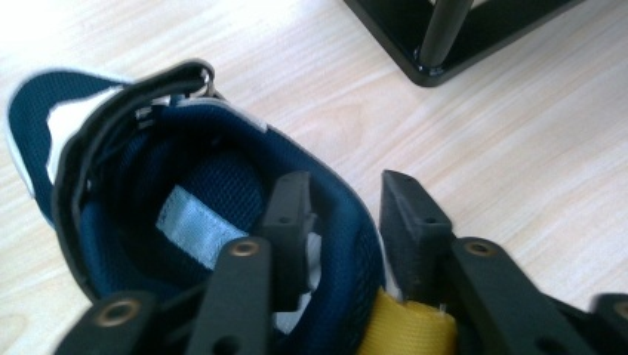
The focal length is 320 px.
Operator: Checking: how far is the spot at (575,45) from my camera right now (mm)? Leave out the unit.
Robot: 199
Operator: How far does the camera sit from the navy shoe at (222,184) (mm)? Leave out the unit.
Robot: 163
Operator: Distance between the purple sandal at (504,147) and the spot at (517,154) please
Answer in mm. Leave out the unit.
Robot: Not in view
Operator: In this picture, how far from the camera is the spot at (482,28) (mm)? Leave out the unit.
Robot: 192
